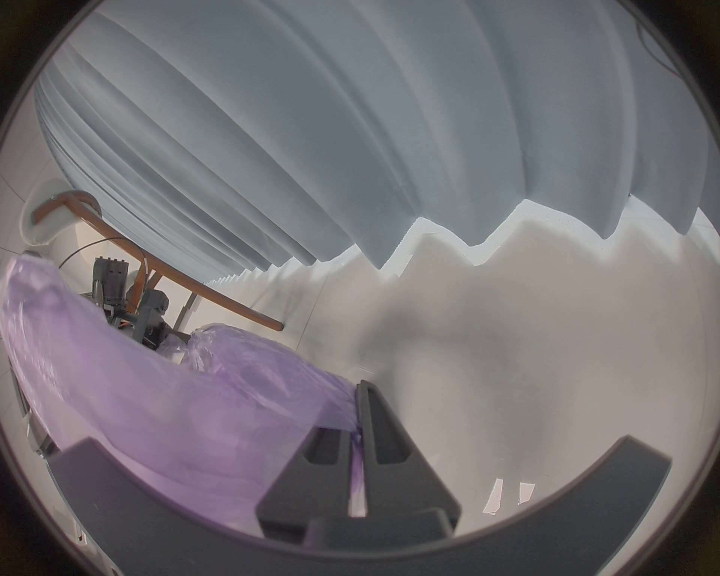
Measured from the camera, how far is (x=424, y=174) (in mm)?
256

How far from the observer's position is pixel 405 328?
304 mm

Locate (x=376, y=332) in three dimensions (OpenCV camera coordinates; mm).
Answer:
(31, 76, 335)

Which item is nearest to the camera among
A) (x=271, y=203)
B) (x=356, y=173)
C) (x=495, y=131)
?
(x=495, y=131)

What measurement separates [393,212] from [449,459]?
1.219 ft

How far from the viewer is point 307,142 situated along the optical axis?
20.9cm

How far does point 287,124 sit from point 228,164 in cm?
19.9

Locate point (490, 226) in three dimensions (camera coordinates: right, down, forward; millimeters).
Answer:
(203, -97, 255)

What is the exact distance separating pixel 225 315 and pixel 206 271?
2.428 ft

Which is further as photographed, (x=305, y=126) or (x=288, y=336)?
(x=288, y=336)

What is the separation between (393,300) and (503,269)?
0.618 feet

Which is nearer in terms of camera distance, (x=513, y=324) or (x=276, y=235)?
(x=513, y=324)

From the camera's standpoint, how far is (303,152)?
21.4cm

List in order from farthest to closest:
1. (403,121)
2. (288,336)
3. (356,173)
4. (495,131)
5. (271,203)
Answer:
(288,336), (271,203), (356,173), (403,121), (495,131)

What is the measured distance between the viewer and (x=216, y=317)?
3.183ft

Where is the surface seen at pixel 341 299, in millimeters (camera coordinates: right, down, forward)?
(-41, 24, 438)

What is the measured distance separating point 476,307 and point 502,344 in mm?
63

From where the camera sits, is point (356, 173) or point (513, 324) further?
point (356, 173)

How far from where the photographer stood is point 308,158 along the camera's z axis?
22.2cm

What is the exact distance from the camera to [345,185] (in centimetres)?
25.9

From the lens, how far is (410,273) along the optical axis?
0.350 meters

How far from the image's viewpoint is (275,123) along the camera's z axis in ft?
0.597

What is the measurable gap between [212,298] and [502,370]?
557 mm
